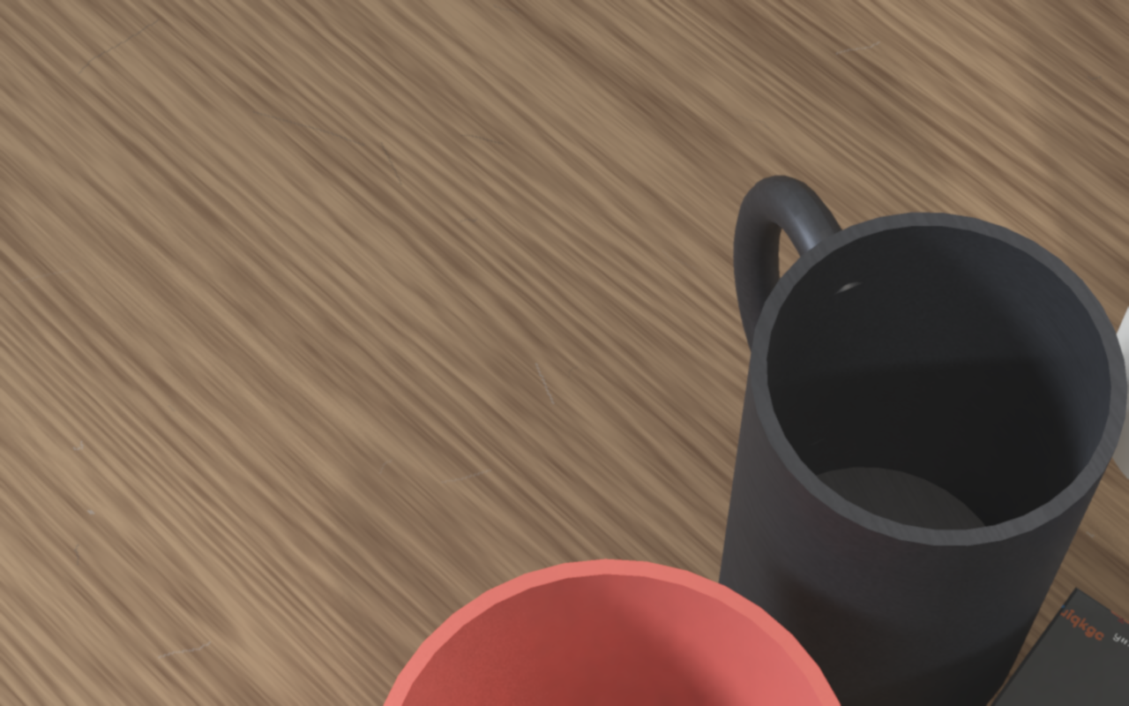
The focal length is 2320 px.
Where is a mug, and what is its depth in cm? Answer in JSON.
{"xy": [915, 431], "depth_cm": 51.5}
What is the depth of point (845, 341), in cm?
47.7
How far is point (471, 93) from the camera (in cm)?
58.9
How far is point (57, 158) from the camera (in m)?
0.580
